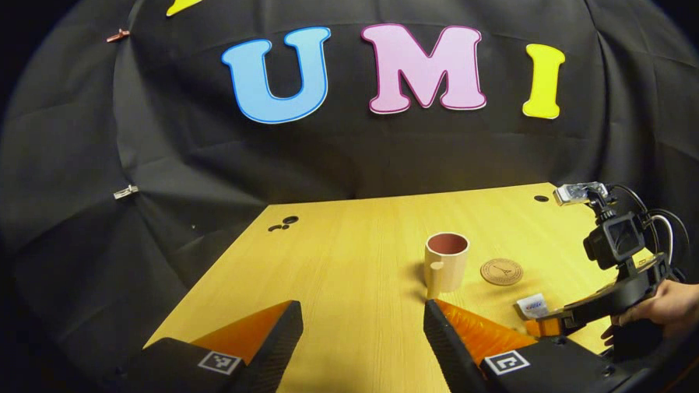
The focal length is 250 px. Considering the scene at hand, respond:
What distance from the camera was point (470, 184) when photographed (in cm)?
76.3

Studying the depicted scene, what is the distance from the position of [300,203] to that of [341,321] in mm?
542

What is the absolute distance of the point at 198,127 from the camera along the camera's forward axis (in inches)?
26.48

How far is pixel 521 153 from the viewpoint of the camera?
2.251ft

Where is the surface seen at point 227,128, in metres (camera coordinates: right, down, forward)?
(-0.383, -0.240, 0.687)

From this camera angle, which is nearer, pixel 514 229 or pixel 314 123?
pixel 514 229

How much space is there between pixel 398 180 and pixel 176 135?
2.538 ft

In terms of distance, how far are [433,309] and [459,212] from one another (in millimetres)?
602

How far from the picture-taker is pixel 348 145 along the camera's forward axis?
727 mm

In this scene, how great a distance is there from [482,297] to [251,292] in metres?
0.438

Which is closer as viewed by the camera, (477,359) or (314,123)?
(477,359)

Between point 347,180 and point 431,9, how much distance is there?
659mm

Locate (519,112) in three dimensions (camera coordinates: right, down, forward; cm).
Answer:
(54.0, -30.6, 62.0)

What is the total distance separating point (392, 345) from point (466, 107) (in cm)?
70.1

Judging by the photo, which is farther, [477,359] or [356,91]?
[356,91]

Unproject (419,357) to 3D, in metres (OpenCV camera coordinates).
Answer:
(0.095, 0.259, 0.273)

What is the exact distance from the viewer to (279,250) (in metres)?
0.587

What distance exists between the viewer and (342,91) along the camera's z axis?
25.18 inches

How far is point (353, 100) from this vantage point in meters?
0.652

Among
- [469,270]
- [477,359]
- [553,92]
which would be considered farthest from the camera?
[553,92]

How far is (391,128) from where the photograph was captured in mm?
691

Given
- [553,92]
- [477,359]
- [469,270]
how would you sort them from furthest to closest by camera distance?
[553,92], [469,270], [477,359]

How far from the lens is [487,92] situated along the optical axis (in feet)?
1.981
